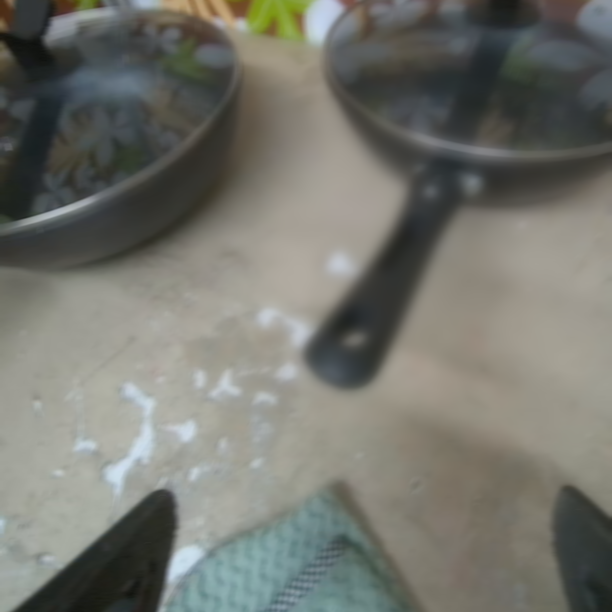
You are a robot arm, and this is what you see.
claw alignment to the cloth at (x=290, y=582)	0.04 m left, then 0.12 m down
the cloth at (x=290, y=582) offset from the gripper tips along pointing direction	0.05 m
